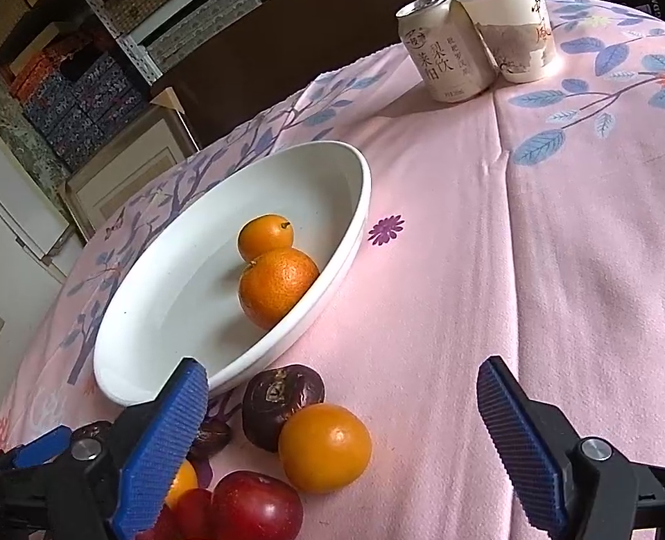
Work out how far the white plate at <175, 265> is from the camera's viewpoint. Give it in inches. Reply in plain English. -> The image puts the white plate at <175, 265> at a depth of 15.2 in.
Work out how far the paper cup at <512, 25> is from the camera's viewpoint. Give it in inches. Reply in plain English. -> The image puts the paper cup at <512, 25> at a depth of 10.2 in.
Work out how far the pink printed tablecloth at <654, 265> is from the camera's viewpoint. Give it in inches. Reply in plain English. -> The image puts the pink printed tablecloth at <654, 265> at a depth of 5.6 in.
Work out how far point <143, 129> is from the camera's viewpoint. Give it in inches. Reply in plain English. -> The image puts point <143, 129> at a depth of 47.4 in.
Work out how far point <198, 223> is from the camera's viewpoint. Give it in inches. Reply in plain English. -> The image puts point <198, 223> at a depth of 15.7 in.
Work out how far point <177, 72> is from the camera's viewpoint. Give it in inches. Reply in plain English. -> The image puts point <177, 72> at a depth of 44.7 in.
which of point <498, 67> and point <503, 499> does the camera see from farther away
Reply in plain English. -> Measured from the camera, the farther of point <498, 67> and point <503, 499> is point <498, 67>.
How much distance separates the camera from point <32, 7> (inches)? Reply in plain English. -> The depth of point <32, 7> is 39.6 in.
